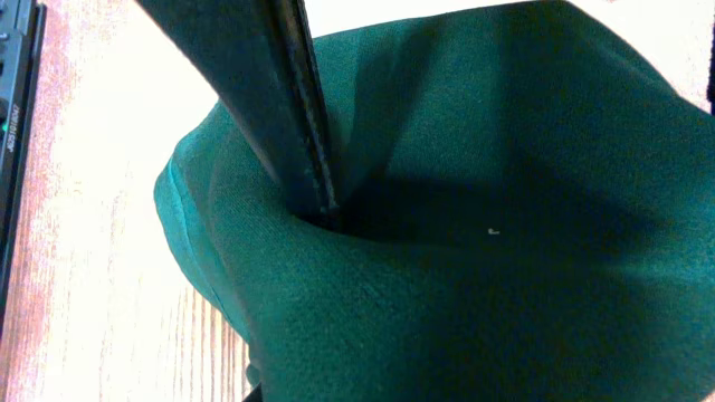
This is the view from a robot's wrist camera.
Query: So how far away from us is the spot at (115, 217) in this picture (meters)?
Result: 0.329 metres
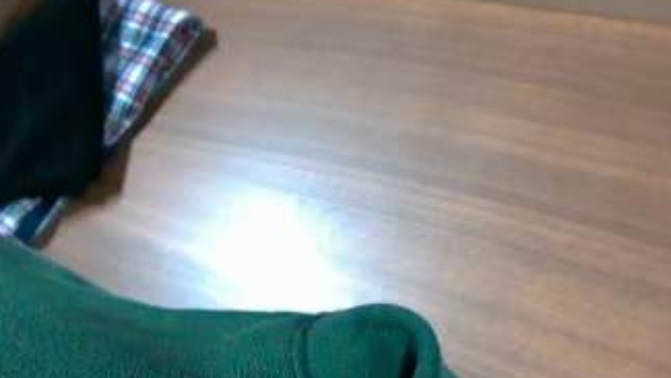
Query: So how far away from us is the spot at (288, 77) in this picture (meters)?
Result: 0.781 metres
